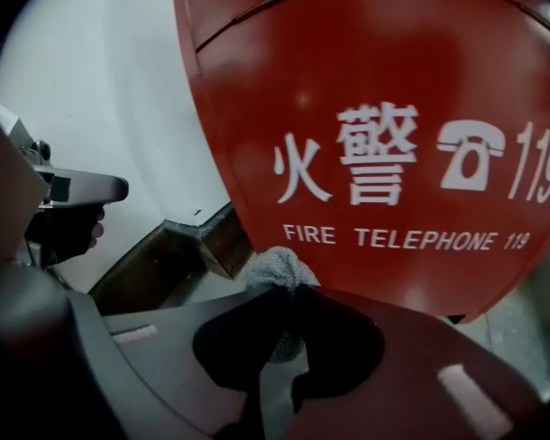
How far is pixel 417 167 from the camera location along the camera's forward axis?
0.055m

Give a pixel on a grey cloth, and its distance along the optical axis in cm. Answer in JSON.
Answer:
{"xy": [280, 271], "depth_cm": 10.4}

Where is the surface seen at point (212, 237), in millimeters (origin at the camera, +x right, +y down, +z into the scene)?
(-123, 34, 285)

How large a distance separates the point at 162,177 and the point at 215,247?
0.559ft

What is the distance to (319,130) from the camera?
0.071 m

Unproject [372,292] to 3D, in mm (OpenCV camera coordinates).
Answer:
(103, 80, 131)

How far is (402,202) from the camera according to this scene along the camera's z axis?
0.071 metres

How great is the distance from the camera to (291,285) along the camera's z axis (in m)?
0.100

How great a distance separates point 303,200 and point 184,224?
0.306m

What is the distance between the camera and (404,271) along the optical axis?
0.097m

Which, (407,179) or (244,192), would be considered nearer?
(407,179)

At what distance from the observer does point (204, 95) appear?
0.286 feet

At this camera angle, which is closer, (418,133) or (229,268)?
(418,133)

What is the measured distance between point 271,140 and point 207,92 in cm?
6.5

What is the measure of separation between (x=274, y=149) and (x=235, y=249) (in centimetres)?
28.0

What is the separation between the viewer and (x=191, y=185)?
26.1 cm

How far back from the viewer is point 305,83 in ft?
0.191

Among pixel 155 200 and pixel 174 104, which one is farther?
pixel 155 200
